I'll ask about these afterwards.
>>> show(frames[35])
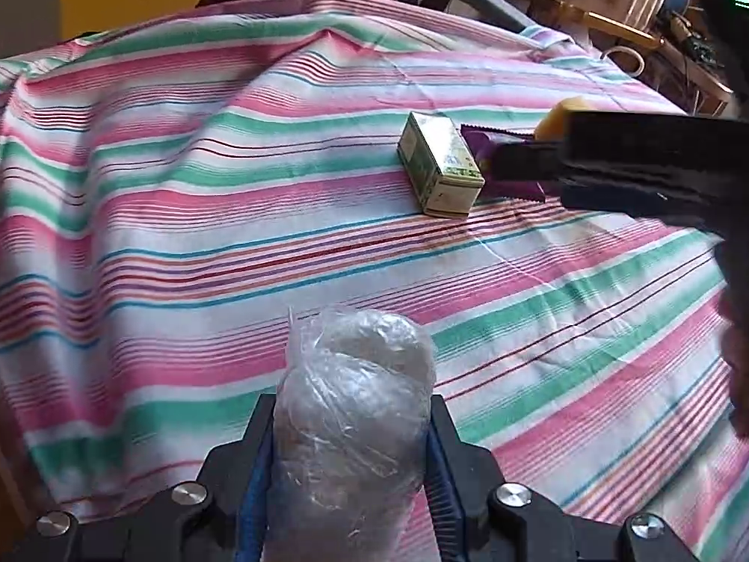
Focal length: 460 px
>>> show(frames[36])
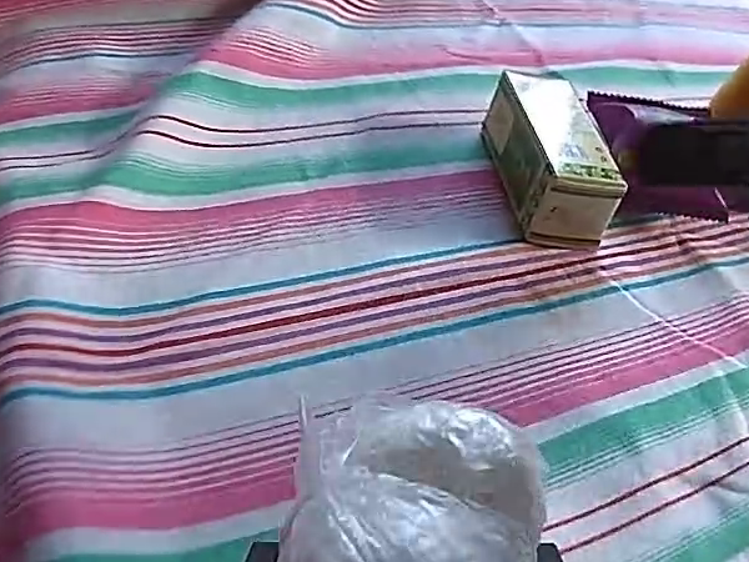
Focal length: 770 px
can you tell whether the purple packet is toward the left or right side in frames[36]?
right
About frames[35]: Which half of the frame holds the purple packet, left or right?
right
